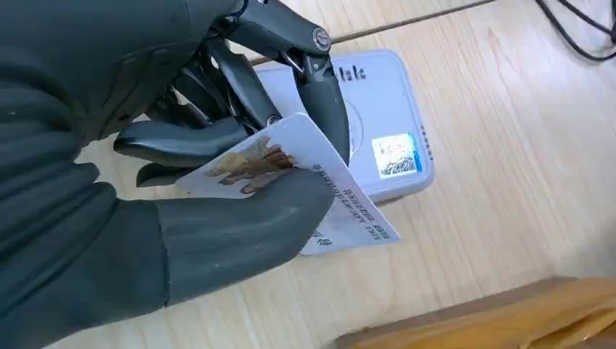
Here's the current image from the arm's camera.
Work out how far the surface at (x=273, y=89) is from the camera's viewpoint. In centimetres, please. Around 17.7 cm.
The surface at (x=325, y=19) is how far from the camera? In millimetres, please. Maybe 228 mm.
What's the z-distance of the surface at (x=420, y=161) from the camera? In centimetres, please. Approximately 19.3 cm.
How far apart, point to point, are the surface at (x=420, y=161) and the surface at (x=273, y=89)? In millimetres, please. Straight line: 98 mm.
